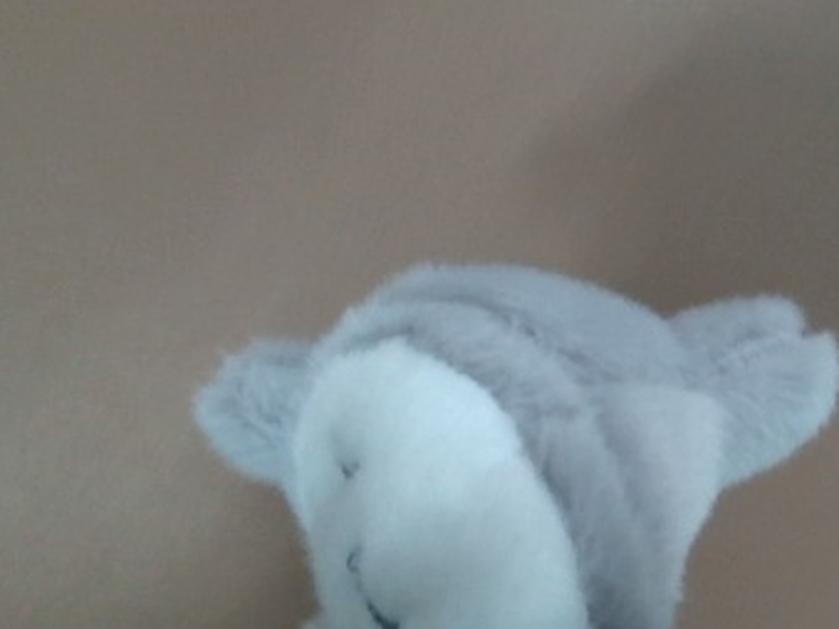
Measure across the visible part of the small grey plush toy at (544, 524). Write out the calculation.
Actual size ≈ 9.2 cm
Edges: (323, 618), (832, 404)
Size in the image = √((832 − 323)² + (618 − 404)²) = 552 px
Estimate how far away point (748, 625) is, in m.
0.277
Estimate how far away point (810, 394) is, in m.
0.167
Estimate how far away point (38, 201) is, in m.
0.272
